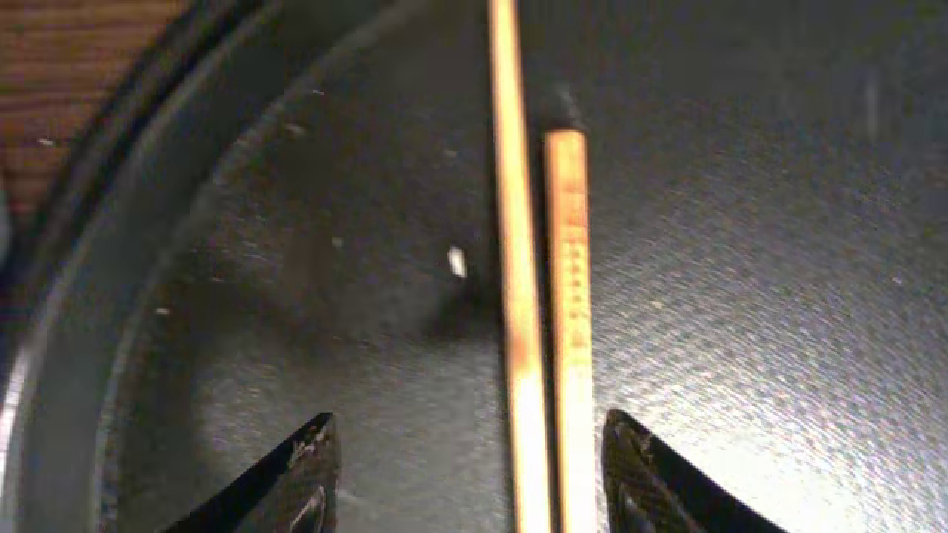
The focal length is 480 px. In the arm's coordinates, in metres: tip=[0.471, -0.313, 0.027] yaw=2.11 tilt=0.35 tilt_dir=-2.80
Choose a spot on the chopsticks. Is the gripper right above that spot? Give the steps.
Chopsticks: pixel (514, 298)
Going straight down, the gripper lands at: (464, 389)
Offset right in the picture ~ 0.011 m
Offset up in the picture ~ 0.025 m
Picture right, in the arm's axes = (cos(yaw), sin(yaw)) = (cos(2.11), sin(2.11)) = (-0.513, 0.858)
Picture up, in the arm's axes = (-sin(yaw), cos(yaw)) = (-0.858, -0.513)
Move = offset right * picture right + offset up * picture up = 0.011 * (-0.513, 0.858) + 0.025 * (-0.858, -0.513) = (-0.027, -0.003) m
Goal = tip + move = (0.471, -0.313) + (-0.027, -0.003) = (0.444, -0.316) m
Distance to move = sqrt((-0.027)**2 + (-0.003)**2) = 0.027 m
Lined up (within 0.02 m)? 0.027 >= 0.02, so no
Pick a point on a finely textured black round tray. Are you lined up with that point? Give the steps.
Finely textured black round tray: pixel (770, 267)
Going straight down, the gripper lands at: (464, 389)
Offset right in the picture ~ 0.079 m
Offset up in the picture ~ 0.032 m
Picture right, in the arm's axes = (cos(yaw), sin(yaw)) = (cos(2.11), sin(2.11)) = (-0.513, 0.858)
Picture up, in the arm's axes = (-sin(yaw), cos(yaw)) = (-0.858, -0.513)
Move = offset right * picture right + offset up * picture up = 0.079 * (-0.513, 0.858) + 0.032 * (-0.858, -0.513) = (-0.068, 0.051) m
Goal = tip + move = (0.471, -0.313) + (-0.068, 0.051) = (0.403, -0.262) m
Distance to move = sqrt((-0.068)**2 + 0.051**2) = 0.085 m
Lined up (within 0.02 m)? 0.085 >= 0.02, so no
